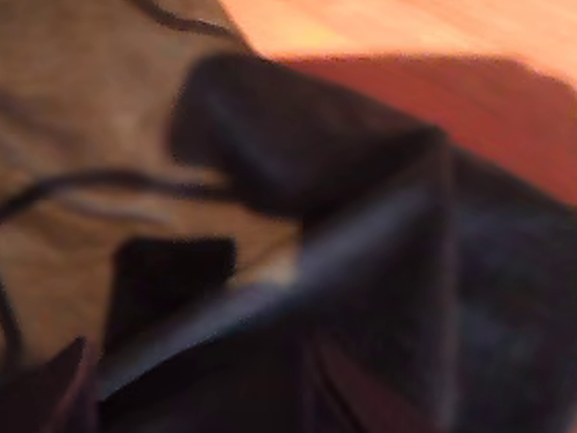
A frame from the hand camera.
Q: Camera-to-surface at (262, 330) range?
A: 22.5 cm
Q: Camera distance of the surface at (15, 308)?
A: 24.1 cm
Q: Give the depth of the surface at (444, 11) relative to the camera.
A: 23.7 cm
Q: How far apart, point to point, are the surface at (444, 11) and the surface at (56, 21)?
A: 10.1 cm
